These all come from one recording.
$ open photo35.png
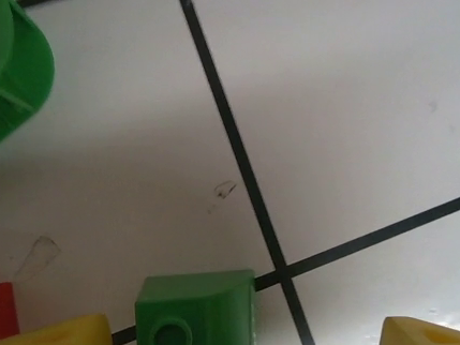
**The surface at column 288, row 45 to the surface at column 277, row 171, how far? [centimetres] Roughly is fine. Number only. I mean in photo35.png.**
4

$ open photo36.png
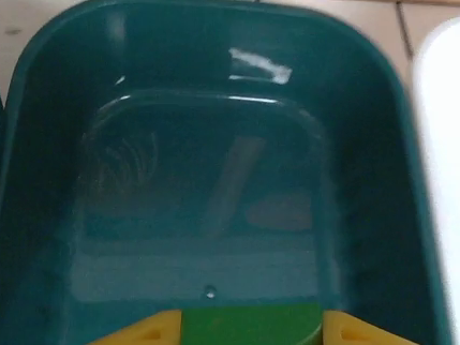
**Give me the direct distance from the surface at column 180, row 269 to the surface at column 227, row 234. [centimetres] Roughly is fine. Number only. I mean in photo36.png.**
3

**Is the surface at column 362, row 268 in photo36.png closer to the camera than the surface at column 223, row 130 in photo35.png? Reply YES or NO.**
NO

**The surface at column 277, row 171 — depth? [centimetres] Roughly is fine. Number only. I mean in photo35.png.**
13

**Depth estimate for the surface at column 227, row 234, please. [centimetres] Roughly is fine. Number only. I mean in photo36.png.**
22

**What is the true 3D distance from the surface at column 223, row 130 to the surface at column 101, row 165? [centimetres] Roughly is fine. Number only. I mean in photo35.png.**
4

